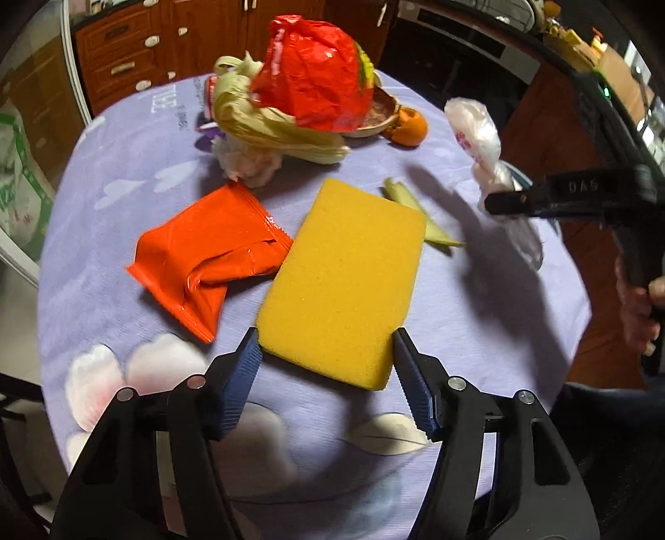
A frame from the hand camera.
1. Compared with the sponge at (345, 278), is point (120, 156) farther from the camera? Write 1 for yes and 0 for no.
1
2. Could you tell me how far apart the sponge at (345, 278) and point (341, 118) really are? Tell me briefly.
~107 mm
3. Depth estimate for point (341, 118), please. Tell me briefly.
Maybe 150 mm.
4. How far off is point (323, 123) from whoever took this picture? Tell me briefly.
About 143 mm from the camera.
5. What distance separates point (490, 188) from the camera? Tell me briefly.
The camera is 169 mm from point (490, 188).
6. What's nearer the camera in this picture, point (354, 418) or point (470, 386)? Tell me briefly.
Point (470, 386) is closer to the camera.
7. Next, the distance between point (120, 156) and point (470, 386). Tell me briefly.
That's roughly 345 mm.
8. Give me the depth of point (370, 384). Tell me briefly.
I'd say 114 mm.
